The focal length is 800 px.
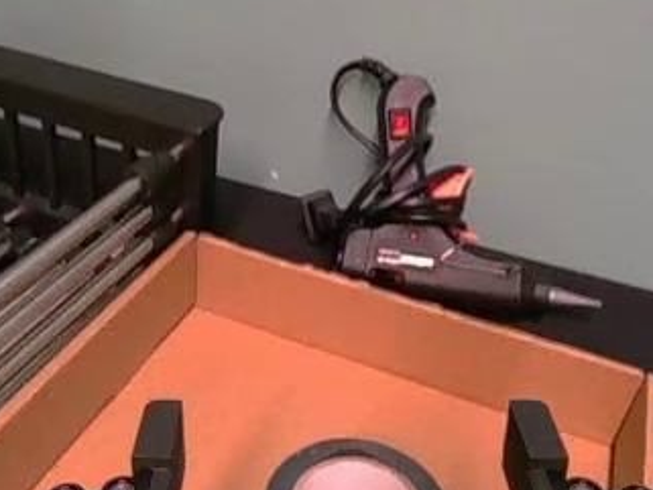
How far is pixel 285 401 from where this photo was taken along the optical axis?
330 millimetres

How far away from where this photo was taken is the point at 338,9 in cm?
39.9

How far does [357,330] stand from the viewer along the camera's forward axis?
0.34 meters

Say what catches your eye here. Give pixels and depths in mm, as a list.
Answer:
- glue gun (426, 234): 382 mm
- silver tape (357, 462): 272 mm
- brown box (373, 314): 337 mm

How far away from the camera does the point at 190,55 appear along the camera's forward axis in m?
0.45

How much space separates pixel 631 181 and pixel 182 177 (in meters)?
0.22

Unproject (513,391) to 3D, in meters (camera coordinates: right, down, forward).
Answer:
(0.076, 0.059, 0.329)

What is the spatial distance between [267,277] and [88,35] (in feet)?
0.71

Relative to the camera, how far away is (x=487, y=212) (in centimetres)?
42.8

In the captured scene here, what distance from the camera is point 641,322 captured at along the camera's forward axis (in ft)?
1.30

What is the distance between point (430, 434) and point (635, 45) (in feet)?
0.64

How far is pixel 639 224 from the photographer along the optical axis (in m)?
0.40

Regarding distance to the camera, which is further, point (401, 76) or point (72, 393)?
point (401, 76)

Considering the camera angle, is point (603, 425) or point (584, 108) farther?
point (584, 108)

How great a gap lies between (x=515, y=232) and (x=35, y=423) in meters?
0.26

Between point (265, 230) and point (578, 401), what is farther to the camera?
point (265, 230)

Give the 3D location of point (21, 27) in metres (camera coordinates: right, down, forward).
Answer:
(-0.189, -0.135, 0.484)

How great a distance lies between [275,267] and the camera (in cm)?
34.6
